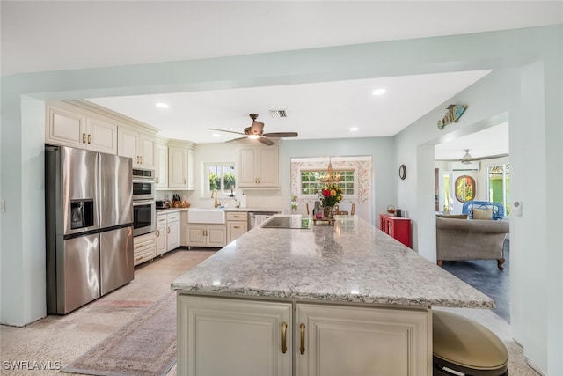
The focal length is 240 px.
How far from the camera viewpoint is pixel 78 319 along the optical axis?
236cm

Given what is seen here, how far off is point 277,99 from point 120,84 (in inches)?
60.4

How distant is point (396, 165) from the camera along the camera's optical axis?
15.9 feet

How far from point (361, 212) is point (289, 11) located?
6421mm

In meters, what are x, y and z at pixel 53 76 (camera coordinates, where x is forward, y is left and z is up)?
(2.13, 2.02, 0.99)

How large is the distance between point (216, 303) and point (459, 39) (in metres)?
2.19

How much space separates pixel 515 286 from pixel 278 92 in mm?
2764

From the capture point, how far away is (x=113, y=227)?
2.93 meters

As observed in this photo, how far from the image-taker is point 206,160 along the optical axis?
5621mm

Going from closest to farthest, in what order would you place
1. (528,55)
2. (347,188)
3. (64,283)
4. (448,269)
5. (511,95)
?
(528,55) → (511,95) → (64,283) → (448,269) → (347,188)

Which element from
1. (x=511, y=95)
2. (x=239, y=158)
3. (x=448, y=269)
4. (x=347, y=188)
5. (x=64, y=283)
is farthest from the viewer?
(x=347, y=188)

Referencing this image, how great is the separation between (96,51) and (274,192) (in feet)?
12.8

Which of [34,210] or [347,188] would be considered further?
[347,188]

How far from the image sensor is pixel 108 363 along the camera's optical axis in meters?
1.77

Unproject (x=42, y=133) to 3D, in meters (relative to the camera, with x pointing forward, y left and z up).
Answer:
(2.38, 2.36, 0.54)

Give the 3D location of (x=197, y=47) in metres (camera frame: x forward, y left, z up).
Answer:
(1.78, 0.62, 1.04)

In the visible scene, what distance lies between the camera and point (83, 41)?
1706mm

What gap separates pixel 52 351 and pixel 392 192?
5265 mm

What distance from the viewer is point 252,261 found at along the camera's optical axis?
50.9 inches

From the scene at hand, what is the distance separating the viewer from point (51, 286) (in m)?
2.39

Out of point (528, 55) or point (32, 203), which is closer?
point (528, 55)

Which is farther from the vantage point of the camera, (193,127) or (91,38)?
(193,127)

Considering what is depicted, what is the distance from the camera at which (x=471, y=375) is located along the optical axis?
897 millimetres
